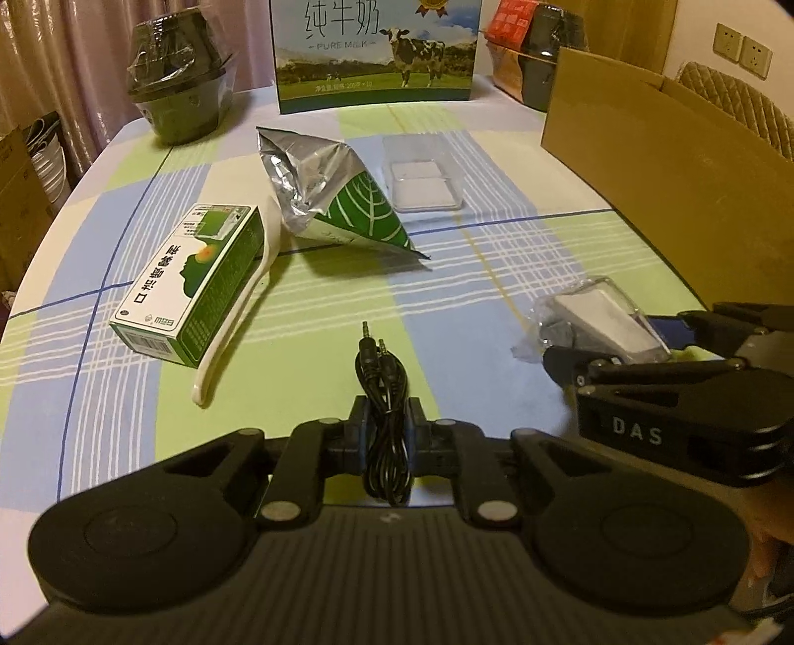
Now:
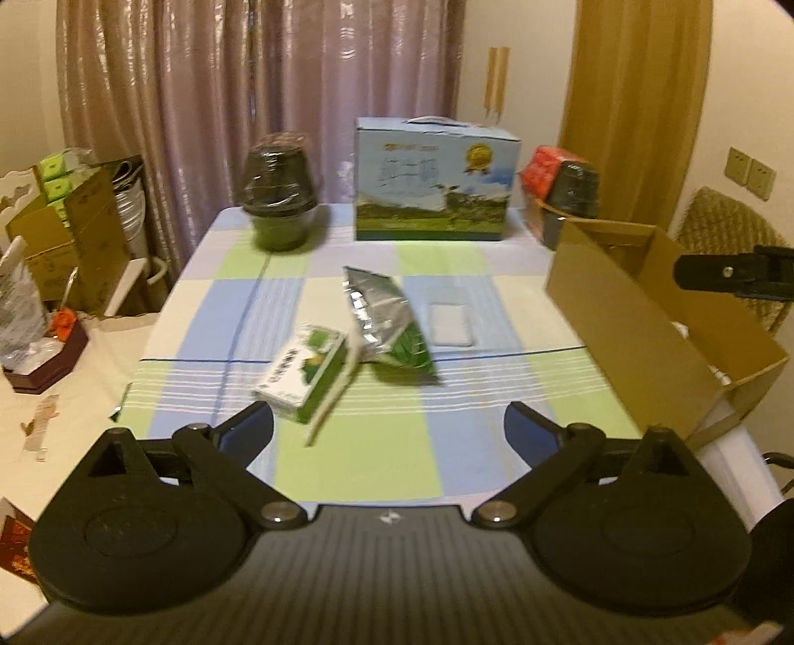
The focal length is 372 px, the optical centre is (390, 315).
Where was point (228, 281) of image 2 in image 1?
[116, 191]
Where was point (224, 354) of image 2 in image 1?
[98, 282]
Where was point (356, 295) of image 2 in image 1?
[276, 160]
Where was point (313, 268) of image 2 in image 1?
[224, 150]
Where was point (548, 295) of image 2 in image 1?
[549, 152]
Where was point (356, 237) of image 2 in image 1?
[281, 110]
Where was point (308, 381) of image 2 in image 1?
[192, 290]
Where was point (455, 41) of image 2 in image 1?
out of view
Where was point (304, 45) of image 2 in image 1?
out of view
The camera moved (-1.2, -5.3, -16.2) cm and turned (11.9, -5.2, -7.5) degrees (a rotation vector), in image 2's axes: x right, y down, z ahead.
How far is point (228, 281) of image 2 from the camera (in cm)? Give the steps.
Match in image 1: (116, 191)
Lens distortion: too large to triangulate
Depth ≈ 52.8 cm
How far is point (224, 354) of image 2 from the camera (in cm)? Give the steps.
Match in image 1: (98, 282)
Lens distortion: too large to triangulate
Depth ≈ 41.5 cm
